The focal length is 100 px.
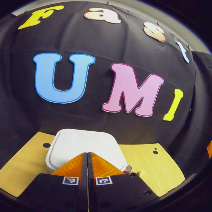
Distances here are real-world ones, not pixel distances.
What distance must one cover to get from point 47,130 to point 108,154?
0.55 meters

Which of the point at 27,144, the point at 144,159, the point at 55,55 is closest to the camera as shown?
the point at 55,55

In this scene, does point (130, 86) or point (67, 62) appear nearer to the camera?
point (67, 62)

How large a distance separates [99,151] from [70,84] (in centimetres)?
37.9

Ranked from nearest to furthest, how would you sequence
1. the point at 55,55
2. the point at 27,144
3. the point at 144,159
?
1. the point at 55,55
2. the point at 27,144
3. the point at 144,159

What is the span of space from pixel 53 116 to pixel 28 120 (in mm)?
229

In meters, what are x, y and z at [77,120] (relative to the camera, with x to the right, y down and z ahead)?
(-0.174, 0.099, 0.549)

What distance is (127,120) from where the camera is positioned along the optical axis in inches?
23.79

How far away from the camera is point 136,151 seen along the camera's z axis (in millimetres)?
671

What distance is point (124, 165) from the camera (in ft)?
0.64

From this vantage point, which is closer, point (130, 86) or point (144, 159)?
point (130, 86)

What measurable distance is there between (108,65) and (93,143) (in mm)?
404

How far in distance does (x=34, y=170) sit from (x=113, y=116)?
0.59 m

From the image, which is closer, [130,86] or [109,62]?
[109,62]

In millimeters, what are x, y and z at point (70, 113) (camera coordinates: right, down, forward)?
(-207, 50, 521)

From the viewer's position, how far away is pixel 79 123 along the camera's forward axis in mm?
562

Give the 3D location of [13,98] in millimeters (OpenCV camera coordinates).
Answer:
(-600, -64, 400)

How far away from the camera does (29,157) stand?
1.078 ft

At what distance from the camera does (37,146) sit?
451 mm

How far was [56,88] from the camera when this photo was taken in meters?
0.44

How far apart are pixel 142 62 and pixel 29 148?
0.92 meters

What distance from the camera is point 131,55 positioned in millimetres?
437

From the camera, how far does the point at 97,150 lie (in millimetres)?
234
